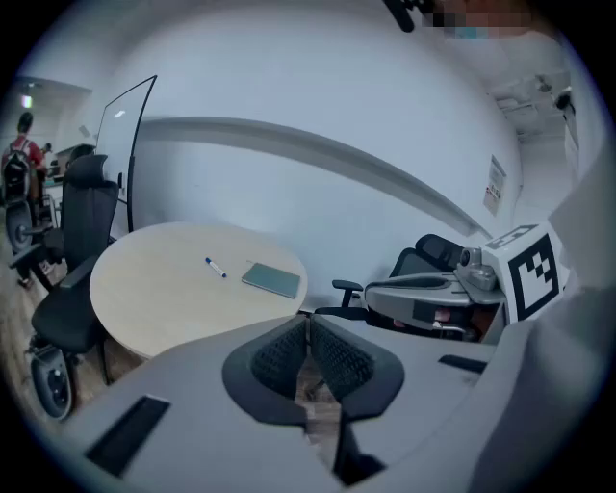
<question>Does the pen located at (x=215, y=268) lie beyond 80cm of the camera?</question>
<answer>No.</answer>
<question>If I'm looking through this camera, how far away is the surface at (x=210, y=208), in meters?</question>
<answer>It's roughly 1.150m from the lens.</answer>
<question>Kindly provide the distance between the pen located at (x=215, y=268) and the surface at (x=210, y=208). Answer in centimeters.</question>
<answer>About 85.6cm apart.</answer>
